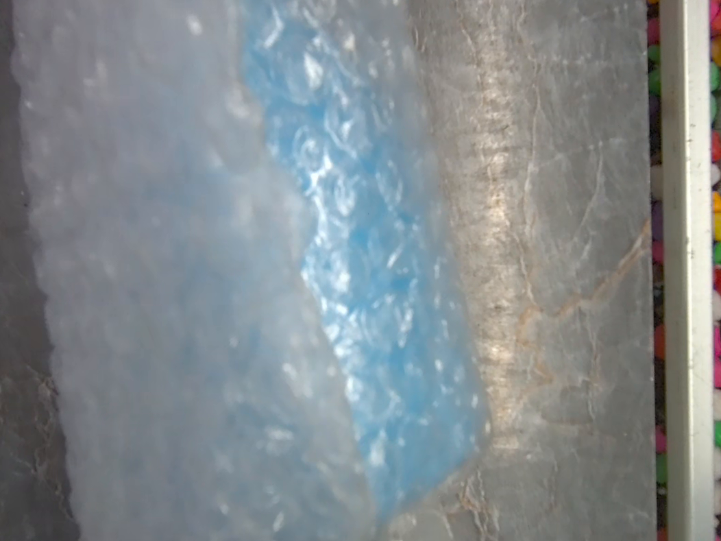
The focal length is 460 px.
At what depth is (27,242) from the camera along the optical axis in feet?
0.466

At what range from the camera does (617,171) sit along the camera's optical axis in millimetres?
161

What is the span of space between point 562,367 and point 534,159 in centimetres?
6.6

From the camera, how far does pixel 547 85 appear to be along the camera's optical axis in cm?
15.7

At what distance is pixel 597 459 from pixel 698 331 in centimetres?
5.4

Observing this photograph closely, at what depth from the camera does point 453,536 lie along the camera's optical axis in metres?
0.162

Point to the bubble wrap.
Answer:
(172,292)

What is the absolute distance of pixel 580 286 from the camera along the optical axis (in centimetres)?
16.2

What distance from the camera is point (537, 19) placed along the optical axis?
0.510 feet

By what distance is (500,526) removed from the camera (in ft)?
0.536

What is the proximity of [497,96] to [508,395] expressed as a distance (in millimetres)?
93

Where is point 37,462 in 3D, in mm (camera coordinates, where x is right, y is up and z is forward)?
(-110, -61, 146)

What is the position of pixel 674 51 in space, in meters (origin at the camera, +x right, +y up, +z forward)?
(0.105, 0.069, 0.166)

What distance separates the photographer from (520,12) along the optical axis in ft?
0.508
